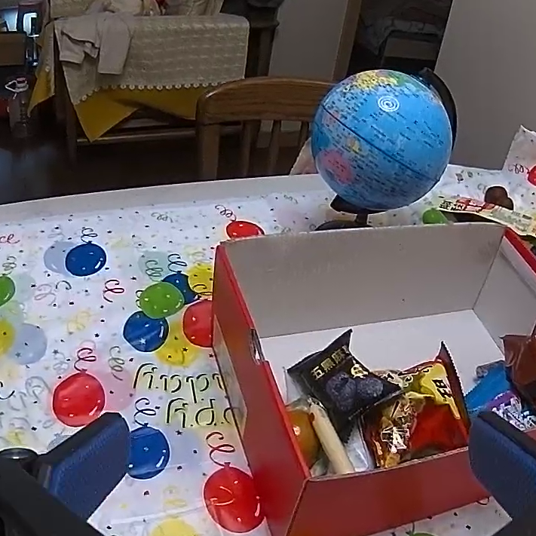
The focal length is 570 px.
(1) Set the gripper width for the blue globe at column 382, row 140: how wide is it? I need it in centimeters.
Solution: 14 cm
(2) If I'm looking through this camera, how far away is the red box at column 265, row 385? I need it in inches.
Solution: 13 in
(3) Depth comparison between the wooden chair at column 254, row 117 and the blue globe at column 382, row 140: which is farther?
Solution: The wooden chair
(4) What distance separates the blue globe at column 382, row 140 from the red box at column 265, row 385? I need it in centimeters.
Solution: 26 cm
